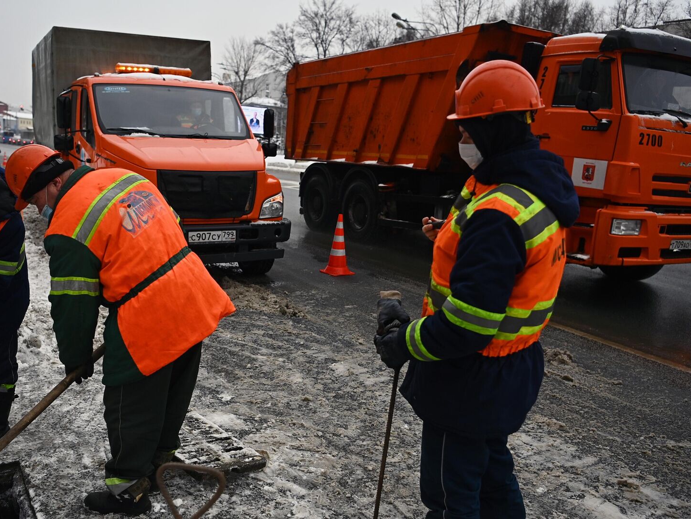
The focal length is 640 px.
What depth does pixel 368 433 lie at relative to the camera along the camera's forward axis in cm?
382

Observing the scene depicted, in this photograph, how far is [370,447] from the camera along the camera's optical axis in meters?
3.63

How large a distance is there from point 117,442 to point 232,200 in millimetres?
4553

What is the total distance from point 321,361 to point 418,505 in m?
2.06

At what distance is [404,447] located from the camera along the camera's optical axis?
365cm

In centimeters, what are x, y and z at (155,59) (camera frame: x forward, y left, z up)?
(1080, 326, 342)

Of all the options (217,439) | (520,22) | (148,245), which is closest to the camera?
(148,245)

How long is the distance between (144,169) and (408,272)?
3.73 m

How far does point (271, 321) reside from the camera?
6081mm

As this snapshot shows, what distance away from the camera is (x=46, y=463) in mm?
3188

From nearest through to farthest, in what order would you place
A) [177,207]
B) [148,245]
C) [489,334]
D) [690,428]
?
[489,334] < [148,245] < [690,428] < [177,207]

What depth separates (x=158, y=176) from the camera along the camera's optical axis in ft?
21.5

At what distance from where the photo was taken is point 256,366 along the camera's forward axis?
485 cm

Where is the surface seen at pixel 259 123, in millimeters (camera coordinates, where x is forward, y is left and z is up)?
(30783, 4180, 6565)

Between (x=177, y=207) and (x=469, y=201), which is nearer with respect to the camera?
(x=469, y=201)

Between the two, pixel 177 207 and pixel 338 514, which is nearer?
pixel 338 514

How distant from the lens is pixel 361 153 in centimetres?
1062

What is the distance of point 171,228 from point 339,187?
8.79 metres

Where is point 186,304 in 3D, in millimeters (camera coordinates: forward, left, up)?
(2672, 672, -190)

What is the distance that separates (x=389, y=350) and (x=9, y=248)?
7.52 ft

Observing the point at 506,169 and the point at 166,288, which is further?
the point at 166,288

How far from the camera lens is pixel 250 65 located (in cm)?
5621

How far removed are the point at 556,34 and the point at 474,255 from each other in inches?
289
